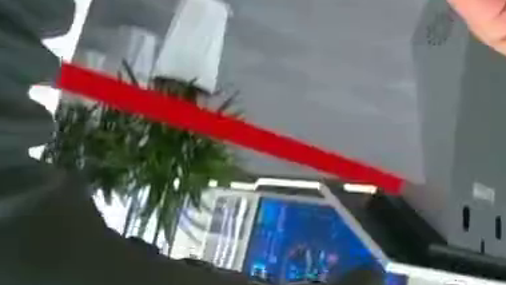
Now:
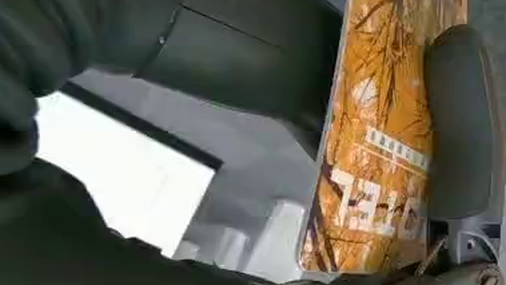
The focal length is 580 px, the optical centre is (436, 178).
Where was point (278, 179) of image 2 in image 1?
out of view
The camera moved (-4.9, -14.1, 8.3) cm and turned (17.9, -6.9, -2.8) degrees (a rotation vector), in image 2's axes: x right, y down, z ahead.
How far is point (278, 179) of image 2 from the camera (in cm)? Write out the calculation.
In image 1: out of view, so can't triangulate
Depth by eye: about 255.6 cm
